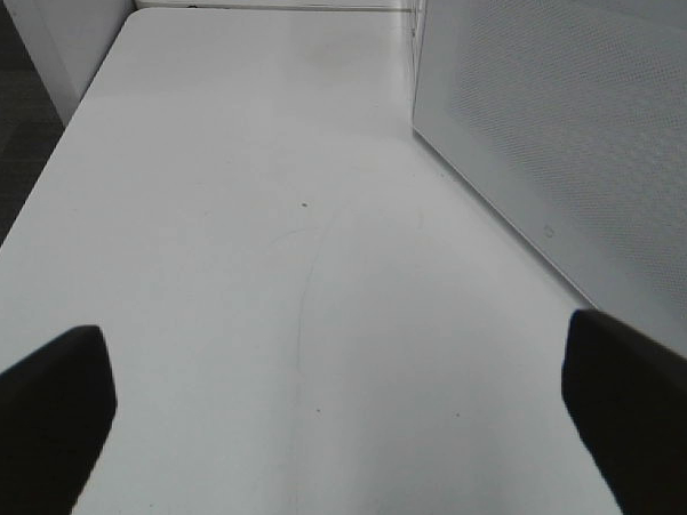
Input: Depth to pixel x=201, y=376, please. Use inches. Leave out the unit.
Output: 15.6
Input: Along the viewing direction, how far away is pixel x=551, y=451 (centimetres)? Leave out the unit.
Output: 36.5
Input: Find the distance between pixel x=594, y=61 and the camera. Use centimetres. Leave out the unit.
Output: 32.8
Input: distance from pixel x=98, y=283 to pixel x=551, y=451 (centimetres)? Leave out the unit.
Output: 34.7
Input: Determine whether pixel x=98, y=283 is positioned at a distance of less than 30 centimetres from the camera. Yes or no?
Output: No
